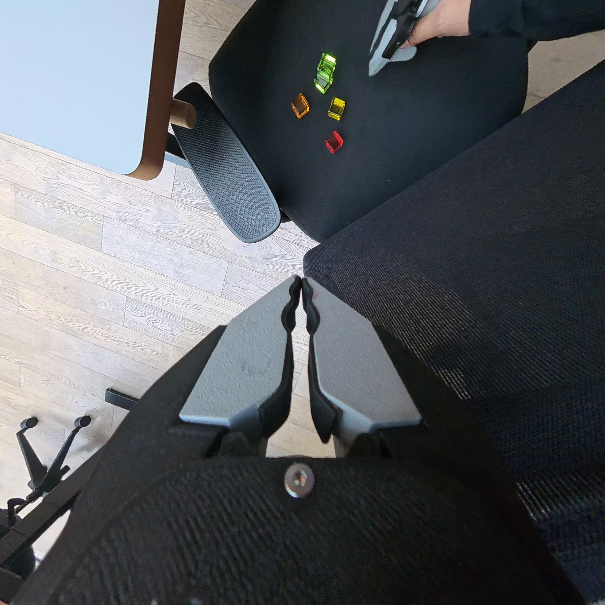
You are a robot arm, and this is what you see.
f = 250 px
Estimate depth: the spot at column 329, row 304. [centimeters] That's 10.7 centimeters.
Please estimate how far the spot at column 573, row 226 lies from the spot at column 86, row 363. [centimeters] I'd say 183.8 centimeters.
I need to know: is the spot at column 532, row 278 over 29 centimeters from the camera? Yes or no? No.
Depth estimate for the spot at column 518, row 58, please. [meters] It's 0.425 meters away.
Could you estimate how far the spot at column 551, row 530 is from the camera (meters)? Close to 0.087 meters.
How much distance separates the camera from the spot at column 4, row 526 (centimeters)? Around 107.8 centimeters.
